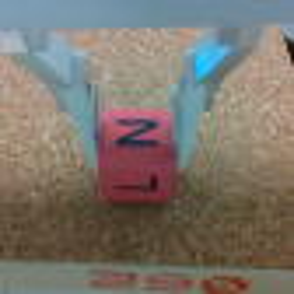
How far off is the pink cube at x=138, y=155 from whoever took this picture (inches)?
about 7 in
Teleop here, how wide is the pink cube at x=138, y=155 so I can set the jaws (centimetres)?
about 3 cm
